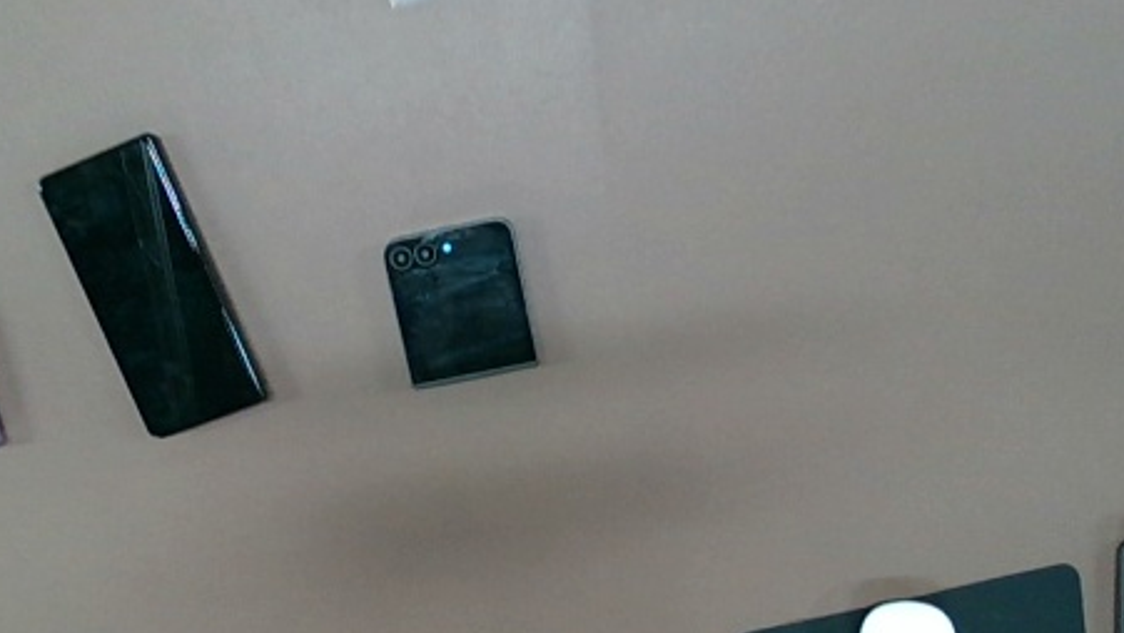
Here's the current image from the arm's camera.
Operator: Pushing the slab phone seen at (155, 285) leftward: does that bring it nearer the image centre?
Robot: no
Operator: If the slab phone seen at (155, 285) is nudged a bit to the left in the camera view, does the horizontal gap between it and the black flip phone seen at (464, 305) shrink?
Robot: no
